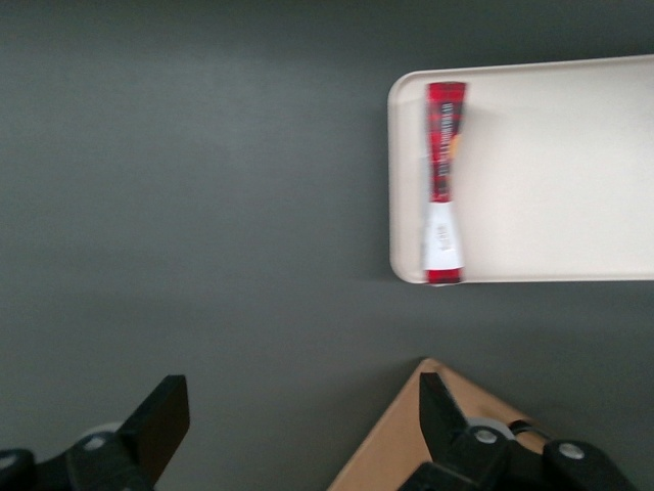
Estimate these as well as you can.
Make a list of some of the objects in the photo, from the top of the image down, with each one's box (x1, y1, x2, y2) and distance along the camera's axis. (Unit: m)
- white rectangular tray: [388, 55, 654, 283]; 0.487 m
- red and white packet: [423, 82, 466, 285]; 0.417 m

